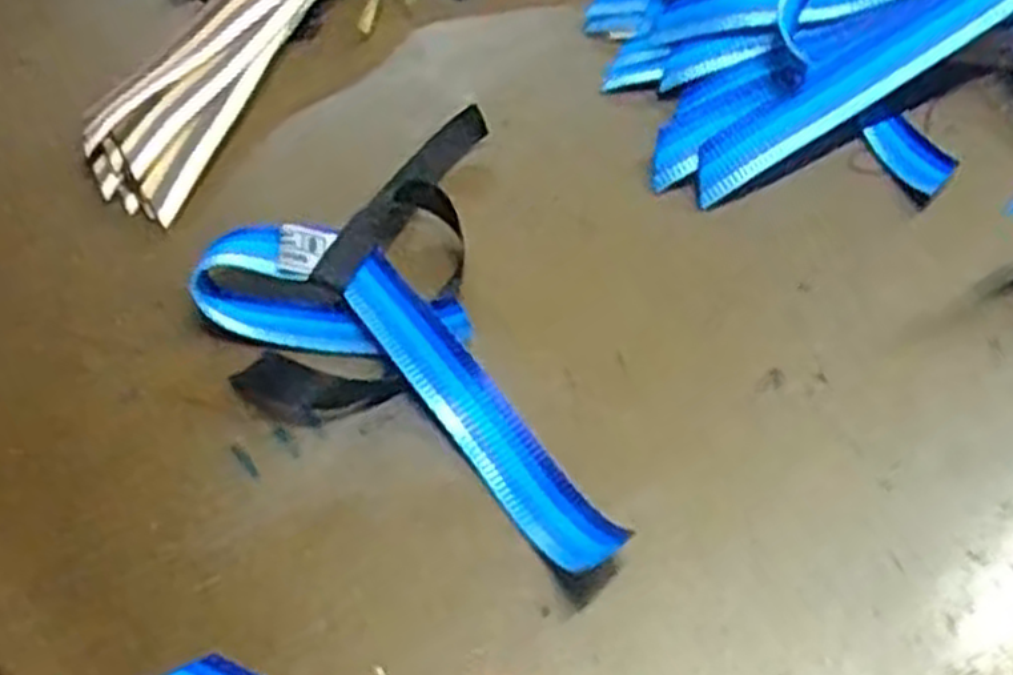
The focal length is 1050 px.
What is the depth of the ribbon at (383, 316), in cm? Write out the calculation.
Edges: (429, 137), (584, 580)
Physical size ≈ 18.0 cm
Size in pixels = √((584 - 429)² + (580 - 137)²) = 469 px
Depth = focal length · physical size / size in pixels = 1050 · 18.0 / 469 = 40.3 cm
